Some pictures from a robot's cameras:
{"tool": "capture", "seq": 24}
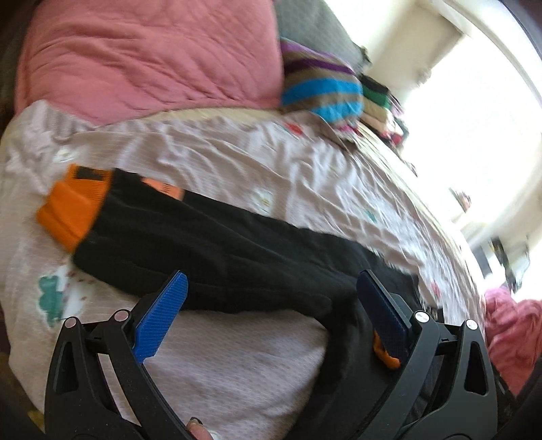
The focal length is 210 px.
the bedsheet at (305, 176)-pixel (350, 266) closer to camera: pixel (350, 266)
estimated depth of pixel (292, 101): 0.551m
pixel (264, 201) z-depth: 0.257m
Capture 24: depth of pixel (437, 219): 0.912m
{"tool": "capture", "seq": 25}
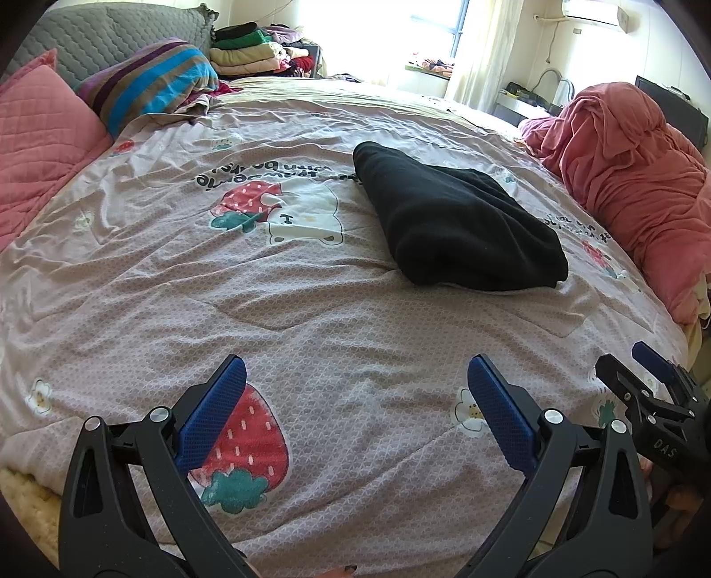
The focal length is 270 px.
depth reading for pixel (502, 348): 0.185m
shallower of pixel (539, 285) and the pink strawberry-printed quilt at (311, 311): the pink strawberry-printed quilt at (311, 311)
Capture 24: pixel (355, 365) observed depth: 0.143m
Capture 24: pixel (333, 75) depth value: 0.582m
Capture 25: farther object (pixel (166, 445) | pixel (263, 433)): pixel (263, 433)
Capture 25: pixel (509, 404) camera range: 0.075m
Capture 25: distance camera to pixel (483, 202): 0.221m
